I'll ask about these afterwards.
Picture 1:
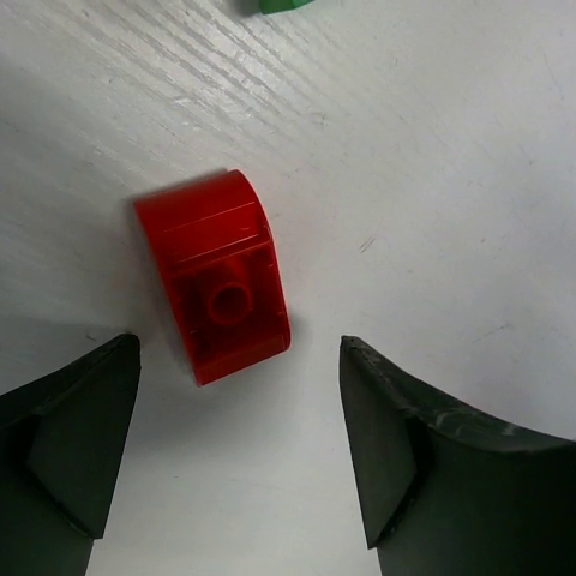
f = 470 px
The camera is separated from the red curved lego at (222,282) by 13.1 centimetres.
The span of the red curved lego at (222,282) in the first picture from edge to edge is 3.3 centimetres.
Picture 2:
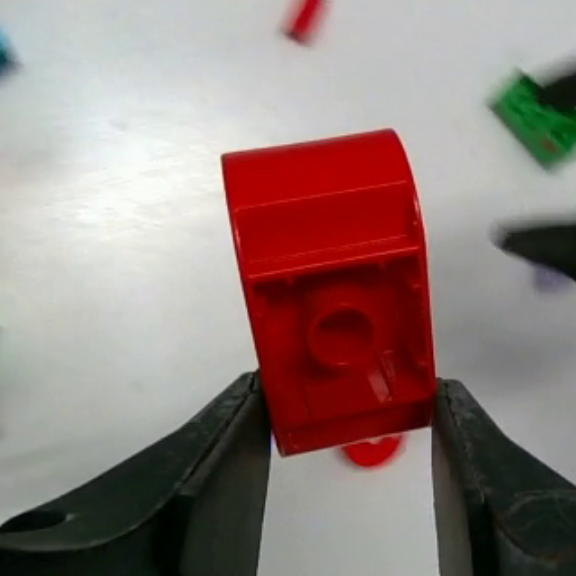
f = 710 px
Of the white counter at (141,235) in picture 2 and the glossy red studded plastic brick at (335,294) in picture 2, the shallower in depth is the glossy red studded plastic brick.
